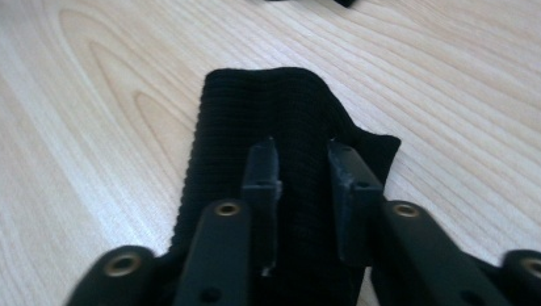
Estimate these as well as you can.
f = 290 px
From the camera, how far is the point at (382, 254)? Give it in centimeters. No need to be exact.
7 cm
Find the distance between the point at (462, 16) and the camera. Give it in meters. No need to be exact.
0.15 m
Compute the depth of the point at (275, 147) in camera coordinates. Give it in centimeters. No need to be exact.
10 cm
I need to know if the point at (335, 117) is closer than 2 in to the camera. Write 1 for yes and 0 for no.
0
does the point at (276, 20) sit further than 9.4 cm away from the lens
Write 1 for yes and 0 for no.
1
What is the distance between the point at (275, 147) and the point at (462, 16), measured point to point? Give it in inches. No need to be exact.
5 in
